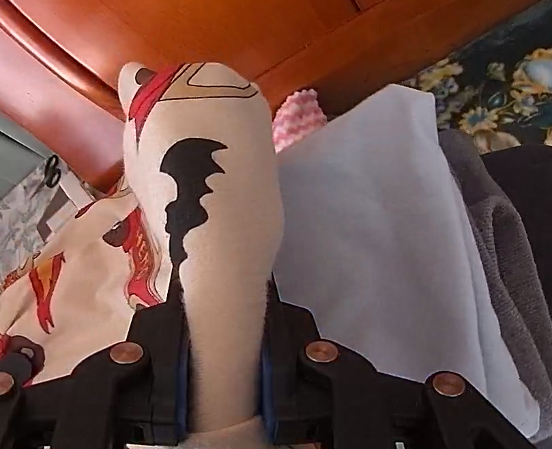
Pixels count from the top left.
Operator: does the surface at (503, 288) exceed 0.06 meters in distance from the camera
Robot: Yes
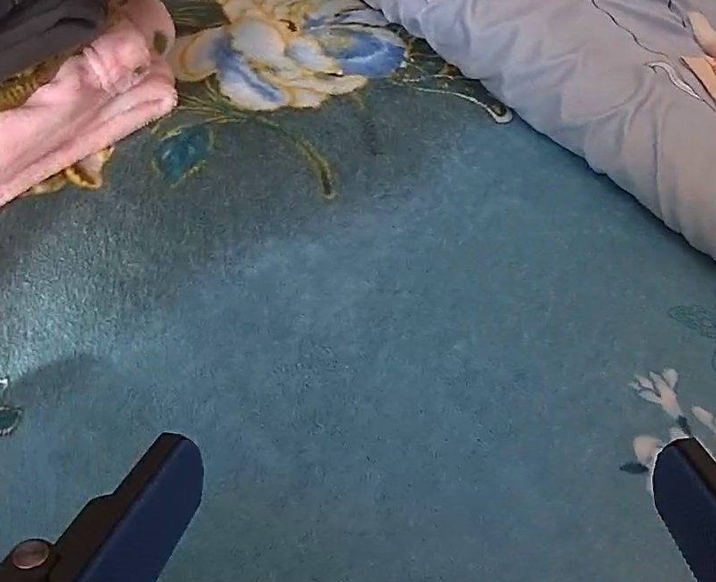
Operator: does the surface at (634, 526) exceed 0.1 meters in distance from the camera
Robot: Yes
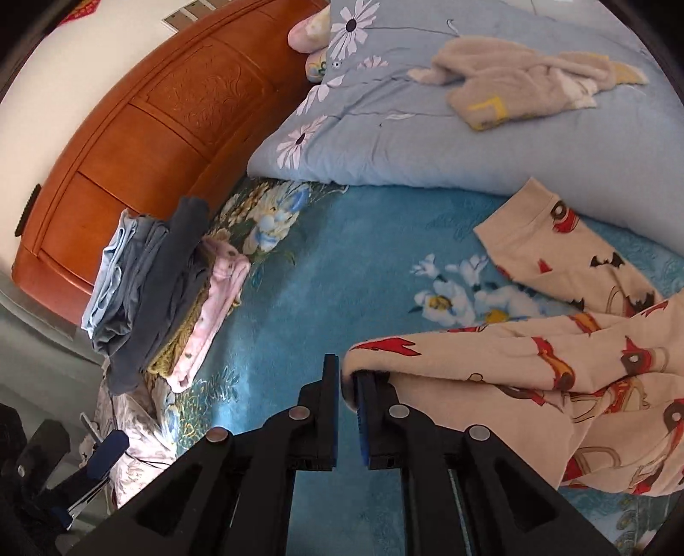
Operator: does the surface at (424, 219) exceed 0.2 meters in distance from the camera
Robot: Yes
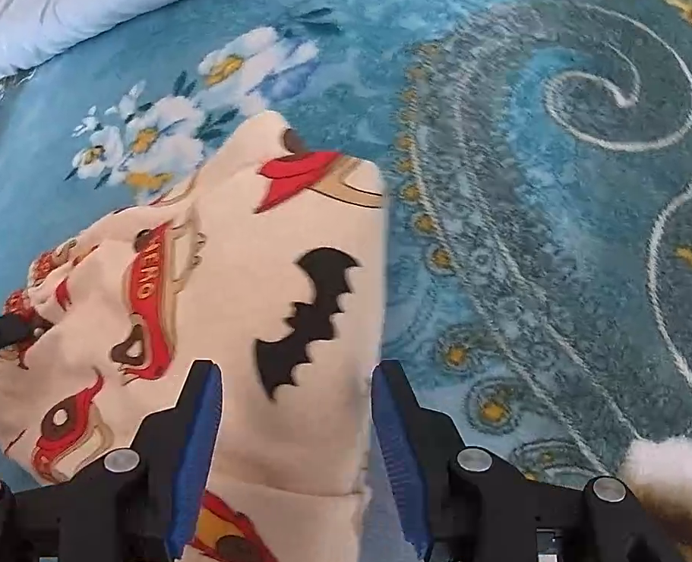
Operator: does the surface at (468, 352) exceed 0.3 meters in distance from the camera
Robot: No
